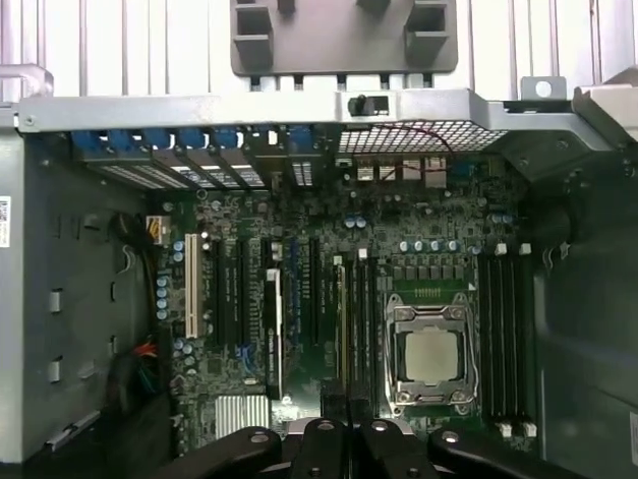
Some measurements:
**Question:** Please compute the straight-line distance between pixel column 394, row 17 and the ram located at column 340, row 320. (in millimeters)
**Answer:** 278 mm

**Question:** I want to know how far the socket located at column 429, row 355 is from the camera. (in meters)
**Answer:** 0.332 m

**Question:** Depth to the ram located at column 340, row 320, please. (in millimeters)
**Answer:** 339 mm

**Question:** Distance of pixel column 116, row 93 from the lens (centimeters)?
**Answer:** 37.2 cm

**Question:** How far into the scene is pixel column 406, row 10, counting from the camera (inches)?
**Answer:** 14.5 in

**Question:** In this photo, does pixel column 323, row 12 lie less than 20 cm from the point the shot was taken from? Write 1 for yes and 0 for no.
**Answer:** 0

